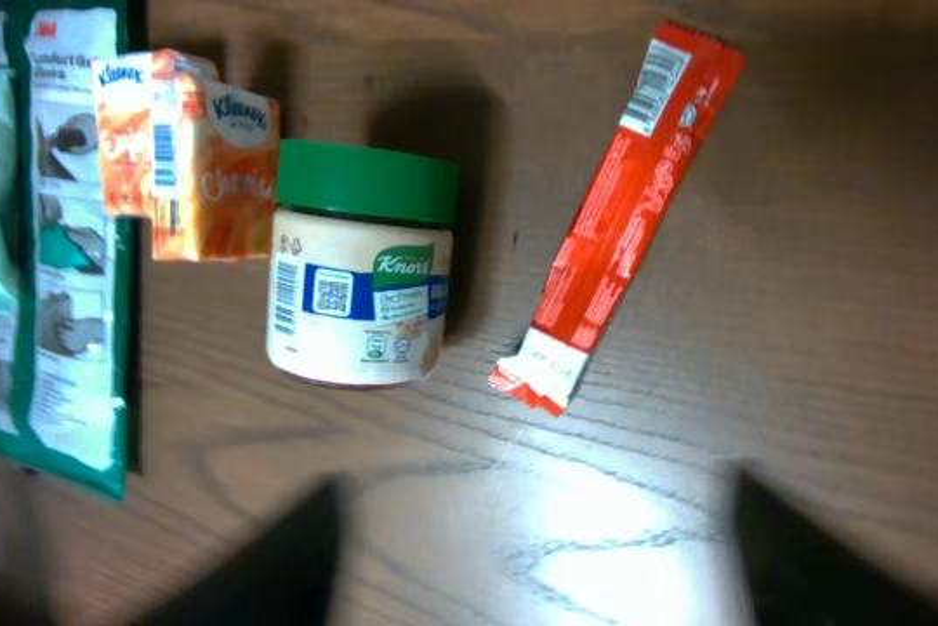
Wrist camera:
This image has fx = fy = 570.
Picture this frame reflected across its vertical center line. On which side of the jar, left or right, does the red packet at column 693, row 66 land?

left

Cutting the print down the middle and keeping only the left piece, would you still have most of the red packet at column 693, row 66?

no

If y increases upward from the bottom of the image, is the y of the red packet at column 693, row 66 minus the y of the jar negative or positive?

positive

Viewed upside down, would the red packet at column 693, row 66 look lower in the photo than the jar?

yes

